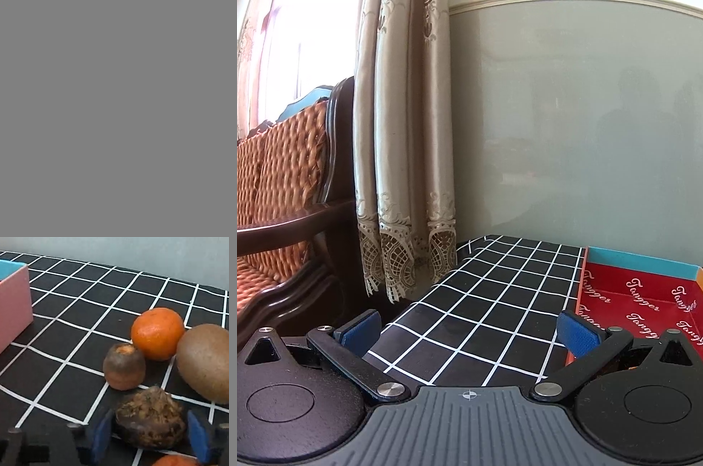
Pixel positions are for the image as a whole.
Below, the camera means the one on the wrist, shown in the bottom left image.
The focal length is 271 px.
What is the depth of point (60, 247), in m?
0.410
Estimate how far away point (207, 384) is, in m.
0.174
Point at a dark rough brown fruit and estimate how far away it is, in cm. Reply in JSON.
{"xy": [150, 422], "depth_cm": 12.9}
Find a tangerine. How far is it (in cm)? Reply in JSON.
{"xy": [158, 333], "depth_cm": 19.7}
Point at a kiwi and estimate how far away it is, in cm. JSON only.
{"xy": [214, 364], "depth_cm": 17.1}
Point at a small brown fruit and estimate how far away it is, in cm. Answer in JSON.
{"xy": [124, 366], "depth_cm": 18.2}
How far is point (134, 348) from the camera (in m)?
0.189
